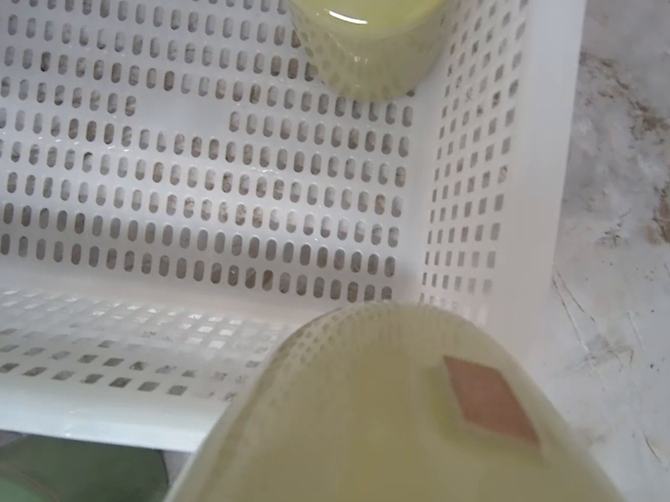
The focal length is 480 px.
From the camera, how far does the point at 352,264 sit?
0.272 m

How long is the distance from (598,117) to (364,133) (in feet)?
0.447

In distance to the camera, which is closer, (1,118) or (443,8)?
(443,8)

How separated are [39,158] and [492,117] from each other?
24.4 centimetres

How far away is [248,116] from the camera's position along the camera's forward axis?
279mm

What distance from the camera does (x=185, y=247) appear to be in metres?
0.281

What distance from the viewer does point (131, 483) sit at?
0.241 meters

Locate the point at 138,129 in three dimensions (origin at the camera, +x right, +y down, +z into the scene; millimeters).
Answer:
(-106, -62, 284)

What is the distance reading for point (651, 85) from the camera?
0.855 ft

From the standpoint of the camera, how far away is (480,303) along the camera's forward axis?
0.574 feet

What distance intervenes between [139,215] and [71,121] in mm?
62

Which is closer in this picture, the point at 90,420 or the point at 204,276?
the point at 90,420

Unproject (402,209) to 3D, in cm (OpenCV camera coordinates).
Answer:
(3.9, -2.1, 26.8)

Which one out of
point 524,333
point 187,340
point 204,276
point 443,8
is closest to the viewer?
point 524,333

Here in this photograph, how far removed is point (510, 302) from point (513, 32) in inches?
3.90

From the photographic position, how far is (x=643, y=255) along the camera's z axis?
0.843 ft

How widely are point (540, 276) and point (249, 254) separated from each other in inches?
6.47

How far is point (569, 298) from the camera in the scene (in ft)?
0.853

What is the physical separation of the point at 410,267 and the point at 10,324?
195mm

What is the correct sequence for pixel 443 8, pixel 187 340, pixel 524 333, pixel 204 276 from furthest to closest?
pixel 204 276
pixel 187 340
pixel 443 8
pixel 524 333

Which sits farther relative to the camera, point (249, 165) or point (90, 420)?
point (249, 165)

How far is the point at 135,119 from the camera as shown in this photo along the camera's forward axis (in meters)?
0.284

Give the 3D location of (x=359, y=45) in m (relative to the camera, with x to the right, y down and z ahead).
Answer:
(0.011, -0.075, 0.193)
